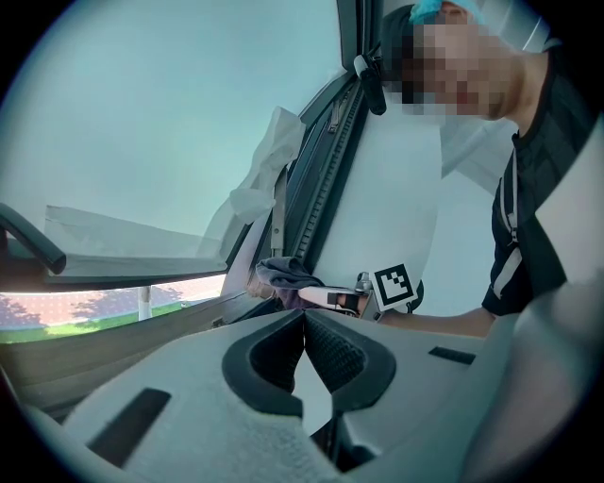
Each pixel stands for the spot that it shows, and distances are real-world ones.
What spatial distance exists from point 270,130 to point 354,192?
0.24 metres

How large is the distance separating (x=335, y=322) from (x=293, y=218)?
0.859ft

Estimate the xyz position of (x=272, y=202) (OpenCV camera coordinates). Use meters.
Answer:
(-0.058, -0.073, 0.269)

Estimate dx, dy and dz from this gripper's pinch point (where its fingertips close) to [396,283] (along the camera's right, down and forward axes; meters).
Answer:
(0.132, 0.011, 0.072)

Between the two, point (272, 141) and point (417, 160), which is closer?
point (272, 141)

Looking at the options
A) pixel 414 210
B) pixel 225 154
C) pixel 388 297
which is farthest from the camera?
pixel 414 210

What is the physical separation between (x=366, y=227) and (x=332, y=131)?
0.27 metres

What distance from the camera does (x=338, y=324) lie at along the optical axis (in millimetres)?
79

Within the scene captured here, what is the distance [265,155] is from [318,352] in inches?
12.31

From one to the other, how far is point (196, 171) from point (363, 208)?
0.35 metres

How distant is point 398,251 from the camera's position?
29.2cm

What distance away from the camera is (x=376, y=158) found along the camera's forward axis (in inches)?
12.98

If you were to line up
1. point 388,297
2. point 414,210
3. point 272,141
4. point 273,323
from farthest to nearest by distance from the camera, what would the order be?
1. point 414,210
2. point 272,141
3. point 388,297
4. point 273,323

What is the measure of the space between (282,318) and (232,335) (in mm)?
34

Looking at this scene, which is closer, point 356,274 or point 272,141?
point 272,141

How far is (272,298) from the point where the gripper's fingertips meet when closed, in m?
0.20

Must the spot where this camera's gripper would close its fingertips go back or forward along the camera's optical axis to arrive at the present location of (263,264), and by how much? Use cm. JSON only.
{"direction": "forward", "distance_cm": 15.0}

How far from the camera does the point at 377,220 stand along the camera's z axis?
12.31 inches

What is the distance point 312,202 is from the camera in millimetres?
297

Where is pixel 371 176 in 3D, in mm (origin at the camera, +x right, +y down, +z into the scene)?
(178, -162, 328)

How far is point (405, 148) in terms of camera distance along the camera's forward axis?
0.31 m

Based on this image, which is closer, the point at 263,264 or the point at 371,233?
the point at 263,264

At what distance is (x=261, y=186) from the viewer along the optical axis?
0.27m

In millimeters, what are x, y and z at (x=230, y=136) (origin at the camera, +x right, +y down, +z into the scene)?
(-125, -183, 203)

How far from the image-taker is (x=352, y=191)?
1.102ft

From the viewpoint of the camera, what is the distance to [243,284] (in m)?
0.37

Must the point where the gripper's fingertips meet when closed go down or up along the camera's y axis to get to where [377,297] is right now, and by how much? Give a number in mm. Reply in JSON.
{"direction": "down", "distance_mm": 29}
